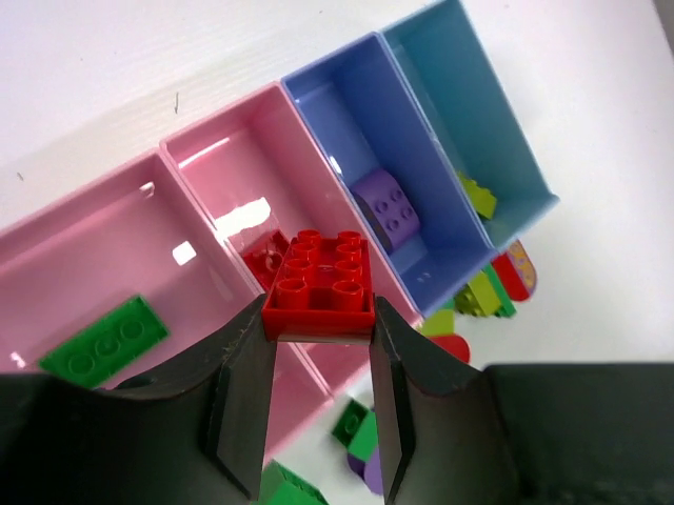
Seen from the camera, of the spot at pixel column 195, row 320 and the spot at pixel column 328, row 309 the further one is the spot at pixel column 195, row 320.
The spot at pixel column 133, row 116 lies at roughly 262 mm from the camera.
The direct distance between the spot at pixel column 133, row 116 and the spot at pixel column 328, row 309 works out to 209 mm.
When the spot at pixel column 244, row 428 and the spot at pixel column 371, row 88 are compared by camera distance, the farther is the spot at pixel column 371, row 88.
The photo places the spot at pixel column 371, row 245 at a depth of 253 mm.
